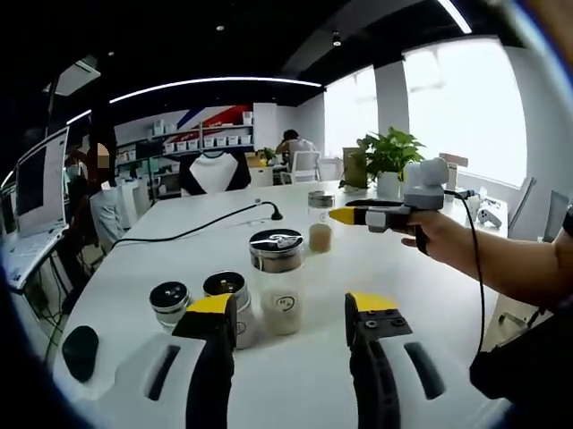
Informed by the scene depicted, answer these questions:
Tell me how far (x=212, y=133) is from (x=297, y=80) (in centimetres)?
261.1

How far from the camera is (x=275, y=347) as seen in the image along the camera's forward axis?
0.576 ft

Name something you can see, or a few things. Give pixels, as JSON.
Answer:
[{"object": "big windows", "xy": [465, 106]}]

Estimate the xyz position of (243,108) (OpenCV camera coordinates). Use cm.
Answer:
(-139.2, -295.3, 460.5)

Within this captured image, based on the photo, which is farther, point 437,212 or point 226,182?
point 226,182

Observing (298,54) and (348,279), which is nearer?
(348,279)

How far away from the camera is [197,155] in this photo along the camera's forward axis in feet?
3.518

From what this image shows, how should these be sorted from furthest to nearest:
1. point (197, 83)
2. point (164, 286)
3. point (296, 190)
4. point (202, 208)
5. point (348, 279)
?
point (197, 83)
point (296, 190)
point (202, 208)
point (348, 279)
point (164, 286)

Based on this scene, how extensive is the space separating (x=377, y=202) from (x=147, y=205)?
4.196 metres

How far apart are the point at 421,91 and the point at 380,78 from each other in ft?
2.669

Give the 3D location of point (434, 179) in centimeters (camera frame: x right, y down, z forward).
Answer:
(19.0, -4.5, 19.6)

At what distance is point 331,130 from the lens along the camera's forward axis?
12.734ft

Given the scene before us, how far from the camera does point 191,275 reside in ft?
0.983

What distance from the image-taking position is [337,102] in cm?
351.2

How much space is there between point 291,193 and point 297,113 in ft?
16.502

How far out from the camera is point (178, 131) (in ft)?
13.216

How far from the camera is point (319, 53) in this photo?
7.649 feet

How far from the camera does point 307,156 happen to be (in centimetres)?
260.3
